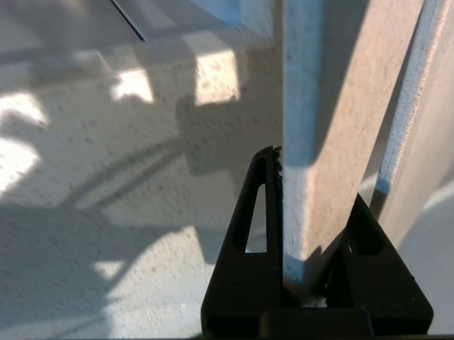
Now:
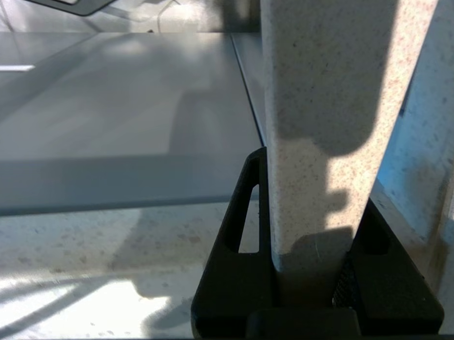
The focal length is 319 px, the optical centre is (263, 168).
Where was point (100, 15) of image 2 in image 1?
out of view
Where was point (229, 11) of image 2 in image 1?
out of view
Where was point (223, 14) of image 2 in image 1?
out of view
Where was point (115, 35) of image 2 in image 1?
out of view
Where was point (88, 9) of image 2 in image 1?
out of view
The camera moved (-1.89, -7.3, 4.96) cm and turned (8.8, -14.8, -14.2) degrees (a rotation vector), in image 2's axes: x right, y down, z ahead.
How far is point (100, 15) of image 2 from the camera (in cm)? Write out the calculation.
Match in image 1: out of view, so can't triangulate
Depth ~ 70.3 cm
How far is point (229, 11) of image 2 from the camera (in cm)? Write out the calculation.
Match in image 1: out of view, so can't triangulate
Depth ~ 75.4 cm
